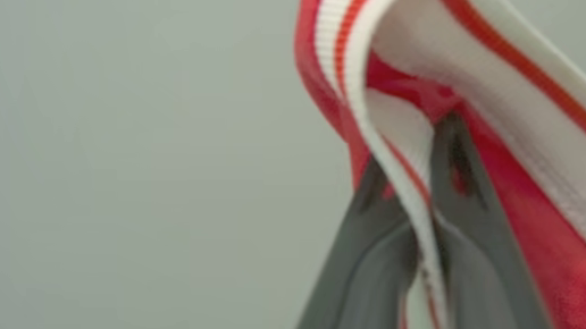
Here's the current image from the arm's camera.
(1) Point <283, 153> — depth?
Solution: It's 50.2 centimetres away.
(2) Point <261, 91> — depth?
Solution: It's 48.0 centimetres away.
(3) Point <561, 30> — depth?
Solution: It's 59.2 centimetres away.
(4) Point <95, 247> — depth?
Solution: It's 46.5 centimetres away.
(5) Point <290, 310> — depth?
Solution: It's 54.6 centimetres away.
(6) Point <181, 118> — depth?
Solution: It's 46.1 centimetres away.
